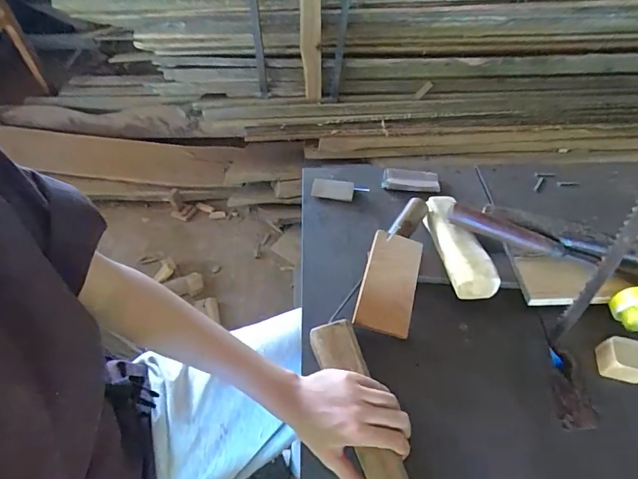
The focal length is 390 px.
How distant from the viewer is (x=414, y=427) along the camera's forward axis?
0.44m

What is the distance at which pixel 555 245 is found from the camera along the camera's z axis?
0.52 m

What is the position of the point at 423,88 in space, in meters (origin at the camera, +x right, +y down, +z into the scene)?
(0.399, -0.577, 1.459)

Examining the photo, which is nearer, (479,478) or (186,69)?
(479,478)

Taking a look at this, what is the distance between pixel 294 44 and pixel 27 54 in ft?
4.58

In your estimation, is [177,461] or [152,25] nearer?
[177,461]

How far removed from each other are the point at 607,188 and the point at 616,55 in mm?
1067

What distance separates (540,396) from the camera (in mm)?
454

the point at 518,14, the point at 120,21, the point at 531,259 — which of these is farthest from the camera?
the point at 120,21

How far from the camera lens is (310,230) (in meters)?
0.64

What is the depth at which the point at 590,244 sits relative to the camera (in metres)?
0.52

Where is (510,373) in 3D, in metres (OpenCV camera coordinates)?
(0.235, 0.163, 0.475)

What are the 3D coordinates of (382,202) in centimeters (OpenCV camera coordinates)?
(10.8, -6.3, 65.3)

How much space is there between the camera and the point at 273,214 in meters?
1.51

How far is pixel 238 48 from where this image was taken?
150.0 cm

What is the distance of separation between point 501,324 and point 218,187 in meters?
1.34

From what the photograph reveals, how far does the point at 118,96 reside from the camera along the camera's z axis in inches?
71.79

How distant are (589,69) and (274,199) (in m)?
1.26

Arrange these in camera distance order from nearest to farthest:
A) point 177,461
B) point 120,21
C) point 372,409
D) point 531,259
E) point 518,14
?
1. point 372,409
2. point 177,461
3. point 531,259
4. point 518,14
5. point 120,21

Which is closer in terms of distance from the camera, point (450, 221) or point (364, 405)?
point (364, 405)

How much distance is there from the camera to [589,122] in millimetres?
1419

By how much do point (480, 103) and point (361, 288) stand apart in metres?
1.25

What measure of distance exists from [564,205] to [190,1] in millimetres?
1453
